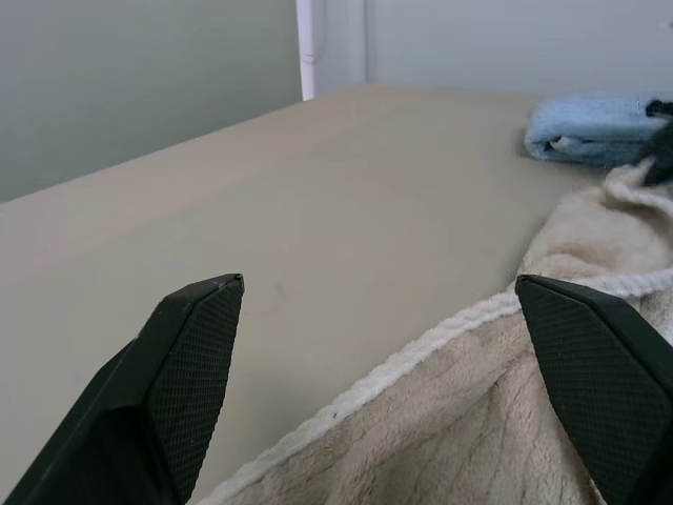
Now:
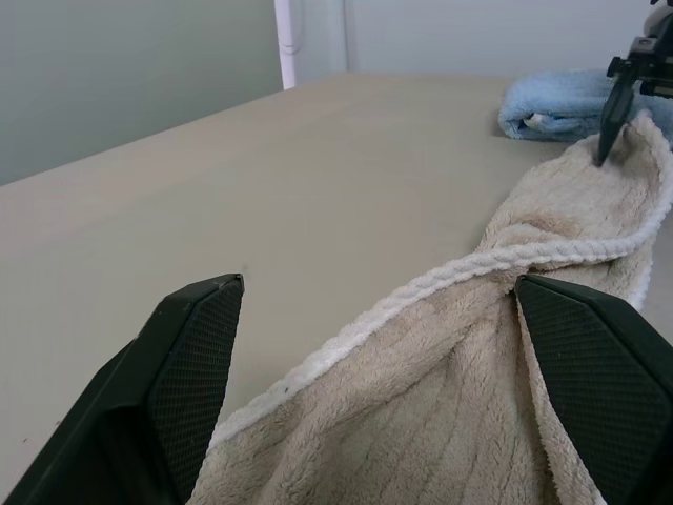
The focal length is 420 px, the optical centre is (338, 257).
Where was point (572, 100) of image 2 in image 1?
[601, 125]
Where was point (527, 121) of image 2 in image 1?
[554, 144]
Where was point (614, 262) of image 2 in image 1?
[649, 296]
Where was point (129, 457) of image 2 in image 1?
on the gripper
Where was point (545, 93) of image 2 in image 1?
[573, 116]
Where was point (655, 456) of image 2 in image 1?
on the gripper
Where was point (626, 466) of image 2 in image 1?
on the gripper
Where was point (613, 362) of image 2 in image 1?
on the gripper
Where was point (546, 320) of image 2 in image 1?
on the gripper
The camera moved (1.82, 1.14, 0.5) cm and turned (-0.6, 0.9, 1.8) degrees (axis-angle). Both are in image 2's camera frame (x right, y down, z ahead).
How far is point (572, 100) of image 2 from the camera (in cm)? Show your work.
In image 1: (601, 125)
Lens distortion: small
Without the rotation = (601, 125) rotated by (0.6, -0.9, -1.8) degrees = (588, 113)
Shift in x = 588 − 572 = 16 px
Pixels from centre = 588 − 338 = 250 px
Depth = (focal length × move right − pixels from centre × move ahead) / shift = (420 × 1.82 − 250 × 0.5) / 16 = (764.4 − 125) / 16 = 639.4 / 16 = 40.0 cm
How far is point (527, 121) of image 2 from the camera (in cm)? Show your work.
In image 1: (554, 144)
Lens distortion: small
Without the rotation = (554, 144) rotated by (0.6, -0.9, -1.8) degrees = (543, 134)
Shift in x = 543 − 527 = 16 px
Pixels from centre = 543 − 338 = 205 px
Depth = (focal length × move right − pixels from centre × move ahead) / shift = (420 × 1.82 − 205 × 0.5) / 16 = (764.4 − 102.5) / 16 = 661.9 / 16 = 41.4 cm
